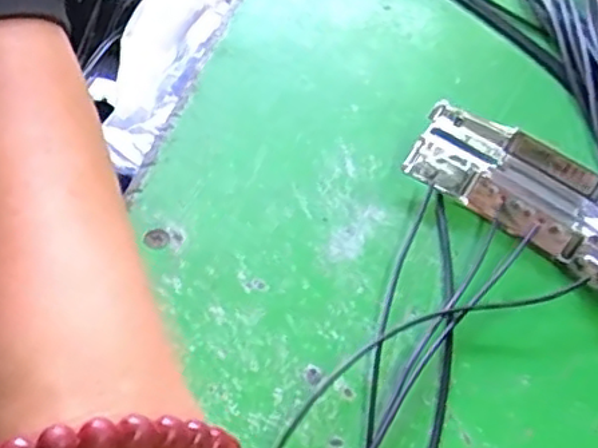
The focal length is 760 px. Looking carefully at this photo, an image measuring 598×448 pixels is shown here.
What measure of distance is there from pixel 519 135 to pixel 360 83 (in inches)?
3.05

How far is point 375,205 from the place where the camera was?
0.31m

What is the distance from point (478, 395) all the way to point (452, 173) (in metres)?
0.09

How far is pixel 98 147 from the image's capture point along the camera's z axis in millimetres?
233

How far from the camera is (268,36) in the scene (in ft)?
1.20

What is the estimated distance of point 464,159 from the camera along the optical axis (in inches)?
12.22

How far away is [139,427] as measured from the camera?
5.99 inches

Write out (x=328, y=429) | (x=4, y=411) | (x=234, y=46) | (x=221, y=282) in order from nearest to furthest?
(x=4, y=411) → (x=328, y=429) → (x=221, y=282) → (x=234, y=46)

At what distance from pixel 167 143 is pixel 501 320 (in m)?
0.15

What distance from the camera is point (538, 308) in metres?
0.28

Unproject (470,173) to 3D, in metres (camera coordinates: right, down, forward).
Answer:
(0.069, -0.021, 0.311)

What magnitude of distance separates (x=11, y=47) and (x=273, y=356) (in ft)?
0.43

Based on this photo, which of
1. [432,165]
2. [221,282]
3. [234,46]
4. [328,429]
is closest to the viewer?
[328,429]

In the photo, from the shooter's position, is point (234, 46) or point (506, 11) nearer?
point (234, 46)

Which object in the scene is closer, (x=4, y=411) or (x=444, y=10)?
(x=4, y=411)

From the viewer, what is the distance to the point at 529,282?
0.946 feet

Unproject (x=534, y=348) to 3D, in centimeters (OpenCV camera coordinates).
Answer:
(8.2, 4.3, 27.4)

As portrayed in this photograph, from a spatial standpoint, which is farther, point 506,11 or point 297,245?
point 506,11

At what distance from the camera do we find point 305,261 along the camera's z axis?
0.939 ft

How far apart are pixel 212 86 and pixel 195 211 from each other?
2.94 inches

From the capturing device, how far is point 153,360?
0.18m

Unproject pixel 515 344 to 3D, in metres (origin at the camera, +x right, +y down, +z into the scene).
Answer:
(0.076, 0.042, 0.273)

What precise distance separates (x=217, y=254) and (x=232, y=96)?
0.09 meters
